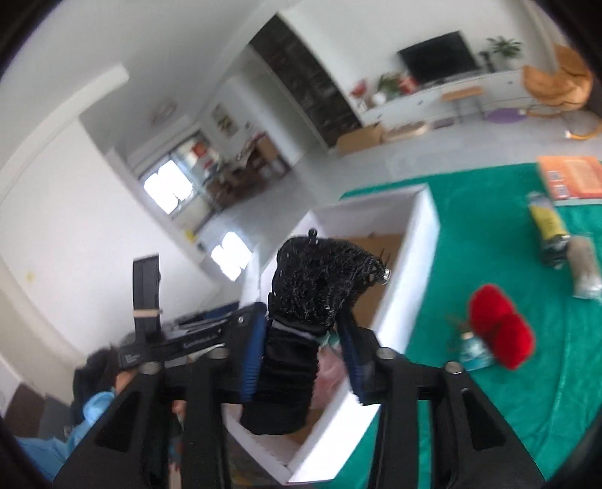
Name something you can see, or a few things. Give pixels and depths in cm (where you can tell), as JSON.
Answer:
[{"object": "yellow-and-dark package", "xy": [545, 225]}, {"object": "pale bag", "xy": [585, 267]}, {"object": "green counter", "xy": [489, 263], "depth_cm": 28.2}, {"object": "orange book", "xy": [572, 180]}, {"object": "red fluffy ball", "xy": [500, 331]}]

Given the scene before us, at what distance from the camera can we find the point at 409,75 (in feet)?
6.357

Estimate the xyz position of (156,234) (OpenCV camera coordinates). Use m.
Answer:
(-1.138, -0.119, 1.626)

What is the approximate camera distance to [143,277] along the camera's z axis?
0.770 ft

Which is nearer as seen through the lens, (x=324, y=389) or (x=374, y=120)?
(x=324, y=389)

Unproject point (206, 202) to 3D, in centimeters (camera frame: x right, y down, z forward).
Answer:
(-206.3, -105.4, 490.7)

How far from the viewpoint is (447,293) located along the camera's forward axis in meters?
0.306

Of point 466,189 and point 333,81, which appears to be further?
point 333,81

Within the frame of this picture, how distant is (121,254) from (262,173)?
3.365 m

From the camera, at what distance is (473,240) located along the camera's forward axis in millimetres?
333

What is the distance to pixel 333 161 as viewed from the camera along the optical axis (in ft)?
10.298

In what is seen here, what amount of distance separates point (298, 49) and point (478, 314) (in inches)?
139.77

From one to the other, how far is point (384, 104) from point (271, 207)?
2116 mm

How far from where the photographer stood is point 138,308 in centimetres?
22.2

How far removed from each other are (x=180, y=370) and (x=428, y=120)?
300.8 centimetres

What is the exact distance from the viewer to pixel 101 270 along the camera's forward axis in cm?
125.6

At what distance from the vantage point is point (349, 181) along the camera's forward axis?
2.335 meters

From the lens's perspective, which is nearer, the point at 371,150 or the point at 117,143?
the point at 371,150
